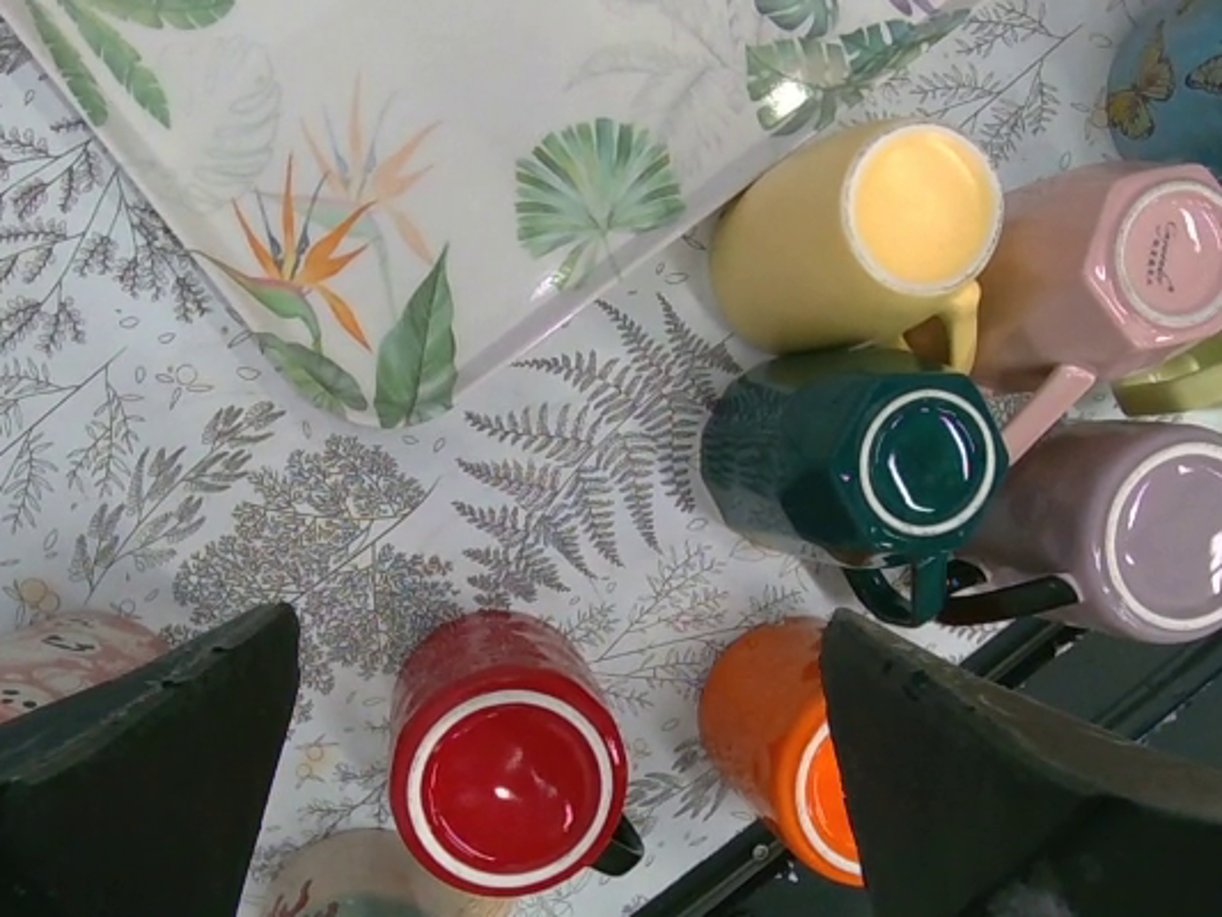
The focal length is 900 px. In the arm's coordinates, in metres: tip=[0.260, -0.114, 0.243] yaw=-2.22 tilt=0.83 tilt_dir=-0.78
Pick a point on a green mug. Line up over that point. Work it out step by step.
Green mug: pixel (860, 459)
Going straight down, the gripper lands at: (485, 531)
Offset right in the picture ≈ 0.112 m
Offset up in the picture ≈ 0.031 m
Picture right, in the arm's axes = (cos(yaw), sin(yaw)) = (cos(-2.22), sin(-2.22)) = (-0.605, -0.797)
Picture up, in the arm's axes = (-sin(yaw), cos(yaw)) = (0.797, -0.605)
Move = offset right × picture right + offset up × picture up = 0.112 × (-0.605, -0.797) + 0.031 × (0.797, -0.605) = (-0.043, -0.108) m
New position = tip + move = (0.260, -0.114) + (-0.043, -0.108) = (0.217, -0.222) m
Length of the move = √((-0.043)² + (-0.108)²) = 0.116 m
Lined up before the move (within 0.02 m)? 0.116 ≥ 0.02, so no
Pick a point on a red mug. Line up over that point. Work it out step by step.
Red mug: pixel (507, 773)
Going straight down, the gripper lands at: (485, 531)
Offset right in the picture ≈ 0.005 m
Offset up in the picture ≈ -0.076 m
Picture right, in the arm's axes = (cos(yaw), sin(yaw)) = (cos(-2.22), sin(-2.22)) = (-0.605, -0.797)
Picture up, in the arm's axes = (-sin(yaw), cos(yaw)) = (0.797, -0.605)
Move = offset right × picture right + offset up × picture up = 0.005 × (-0.605, -0.797) + (-0.076) × (0.797, -0.605) = (-0.064, 0.042) m
New position = tip + move = (0.260, -0.114) + (-0.064, 0.042) = (0.196, -0.072) m
Length of the move = √((-0.064)² + 0.042²) = 0.077 m
Lined up before the move (within 0.02 m)? 0.077 ≥ 0.02, so no
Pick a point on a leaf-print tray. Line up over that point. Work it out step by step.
Leaf-print tray: pixel (411, 154)
Going straight down, the gripper lands at: (485, 531)
Offset right in the picture ≈ -0.030 m
Offset up in the picture ≈ 0.152 m
Picture right, in the arm's axes = (cos(yaw), sin(yaw)) = (cos(-2.22), sin(-2.22)) = (-0.605, -0.797)
Picture up, in the arm's axes = (-sin(yaw), cos(yaw)) = (0.797, -0.605)
Move = offset right × picture right + offset up × picture up = -0.030 × (-0.605, -0.797) + 0.152 × (0.797, -0.605) = (0.139, -0.068) m
New position = tip + move = (0.260, -0.114) + (0.139, -0.068) = (0.399, -0.182) m
Length of the move = √(0.139² + (-0.068)²) = 0.155 m
Lined up before the move (within 0.02 m)? 0.155 ≥ 0.02, so no
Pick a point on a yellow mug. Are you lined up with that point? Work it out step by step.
Yellow mug: pixel (865, 239)
Going straight down, the gripper lands at: (485, 531)
Offset right in the picture ≈ 0.116 m
Offset up in the picture ≈ 0.100 m
Picture right, in the arm's axes = (cos(yaw), sin(yaw)) = (cos(-2.22), sin(-2.22)) = (-0.605, -0.797)
Picture up, in the arm's axes = (-sin(yaw), cos(yaw)) = (0.797, -0.605)
Move = offset right × picture right + offset up × picture up = 0.116 × (-0.605, -0.797) + 0.100 × (0.797, -0.605) = (0.010, -0.153) m
New position = tip + move = (0.260, -0.114) + (0.010, -0.153) = (0.270, -0.267) m
Length of the move = √(0.010² + (-0.153)²) = 0.153 m
Lined up (within 0.02 m)? 0.153 ≥ 0.02, so no
